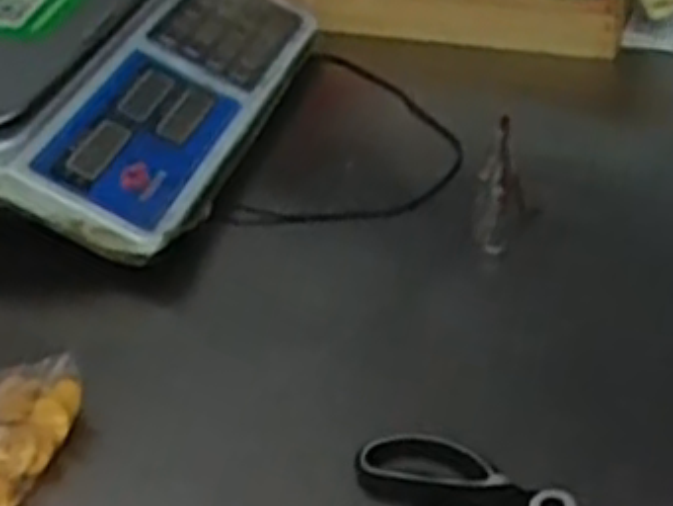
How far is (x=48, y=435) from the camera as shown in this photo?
0.672 metres

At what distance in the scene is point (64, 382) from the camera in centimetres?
69.2

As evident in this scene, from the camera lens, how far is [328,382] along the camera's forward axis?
2.463 feet

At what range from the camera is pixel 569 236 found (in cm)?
78.5

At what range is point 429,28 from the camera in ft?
3.294

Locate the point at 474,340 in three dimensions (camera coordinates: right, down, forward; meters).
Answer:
(0.088, 0.056, 0.750)

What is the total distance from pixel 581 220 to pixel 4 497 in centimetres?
40.2

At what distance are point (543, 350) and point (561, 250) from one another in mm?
74

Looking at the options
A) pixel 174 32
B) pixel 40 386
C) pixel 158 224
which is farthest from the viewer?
pixel 174 32

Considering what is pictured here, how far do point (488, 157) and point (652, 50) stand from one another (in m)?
0.221

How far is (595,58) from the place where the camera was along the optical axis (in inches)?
38.43

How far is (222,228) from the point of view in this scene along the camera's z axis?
83.0 centimetres

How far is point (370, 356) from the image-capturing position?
2.503 ft

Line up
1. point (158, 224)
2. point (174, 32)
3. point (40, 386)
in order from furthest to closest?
point (174, 32) → point (158, 224) → point (40, 386)

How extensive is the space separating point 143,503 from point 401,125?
0.376m

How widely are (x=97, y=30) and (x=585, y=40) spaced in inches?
15.45

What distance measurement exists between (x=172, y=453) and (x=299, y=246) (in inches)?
6.94

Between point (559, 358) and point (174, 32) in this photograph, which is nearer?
point (559, 358)

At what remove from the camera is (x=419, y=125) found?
0.906 metres

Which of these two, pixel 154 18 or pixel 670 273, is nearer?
pixel 670 273

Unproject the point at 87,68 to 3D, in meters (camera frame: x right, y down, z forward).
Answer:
(-0.175, -0.130, 0.849)

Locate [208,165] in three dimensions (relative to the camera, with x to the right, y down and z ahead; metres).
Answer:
(-0.090, -0.062, 0.843)
